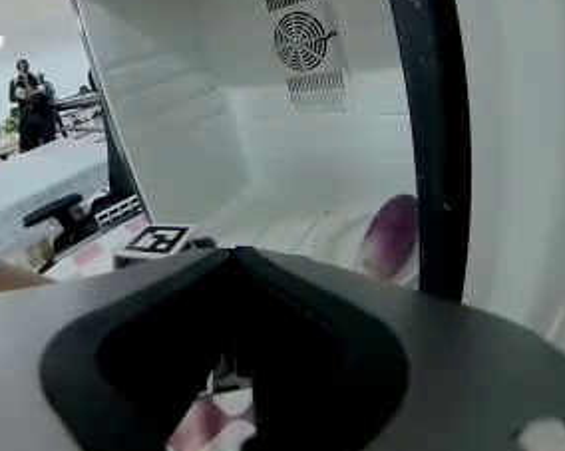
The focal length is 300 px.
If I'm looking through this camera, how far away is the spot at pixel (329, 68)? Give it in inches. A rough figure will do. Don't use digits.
fourteen inches

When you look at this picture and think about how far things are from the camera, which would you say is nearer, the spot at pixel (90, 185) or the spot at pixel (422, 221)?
the spot at pixel (422, 221)

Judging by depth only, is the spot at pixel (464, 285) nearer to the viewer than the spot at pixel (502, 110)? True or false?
false

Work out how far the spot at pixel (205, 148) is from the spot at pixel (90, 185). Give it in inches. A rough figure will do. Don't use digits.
thirty-seven inches

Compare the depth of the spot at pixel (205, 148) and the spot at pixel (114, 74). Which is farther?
the spot at pixel (205, 148)

